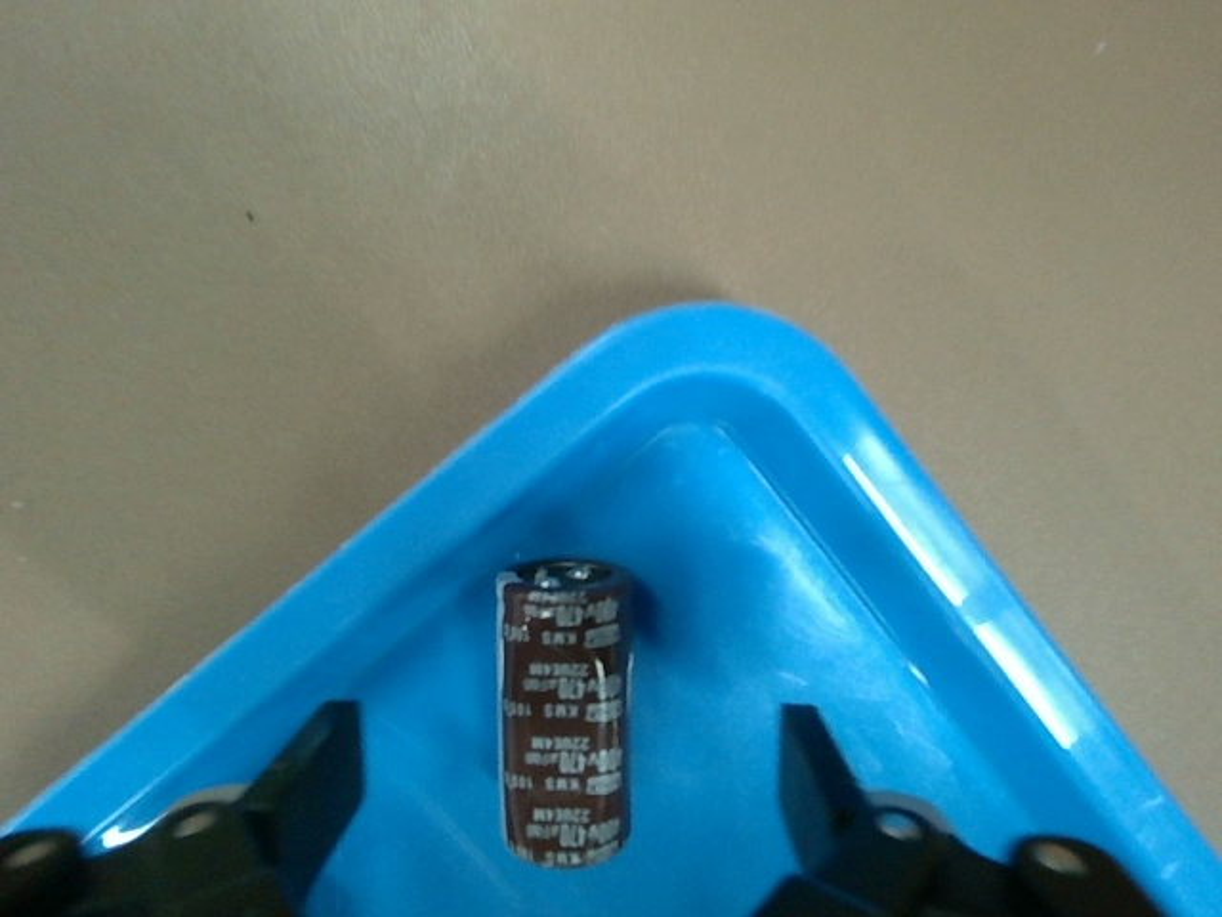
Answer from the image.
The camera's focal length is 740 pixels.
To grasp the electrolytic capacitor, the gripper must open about three centimetres.
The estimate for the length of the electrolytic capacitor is seven centimetres.
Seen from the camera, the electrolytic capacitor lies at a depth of fifteen centimetres.
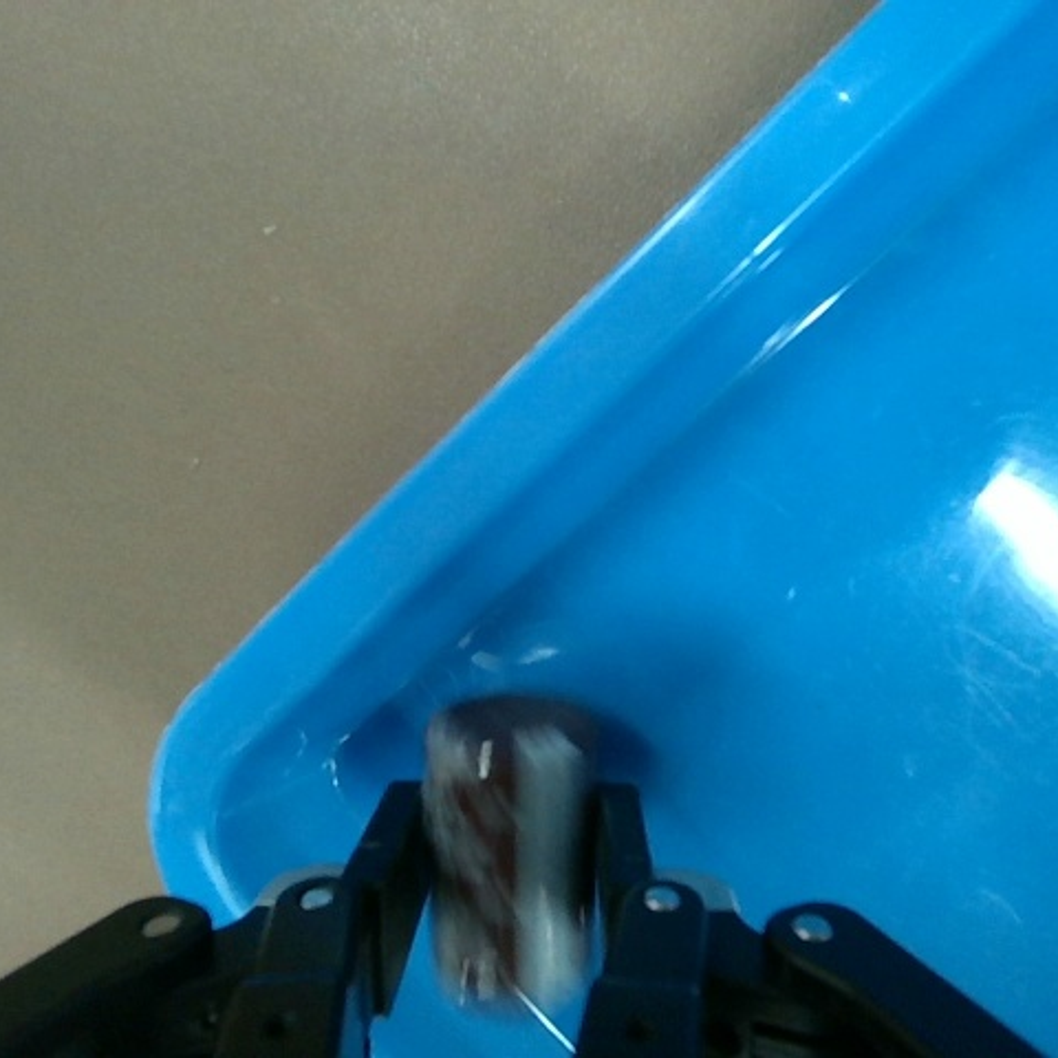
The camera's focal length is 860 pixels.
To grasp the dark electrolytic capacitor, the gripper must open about two centimetres.
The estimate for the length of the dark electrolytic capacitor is five centimetres.
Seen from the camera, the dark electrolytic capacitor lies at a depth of thirteen centimetres.
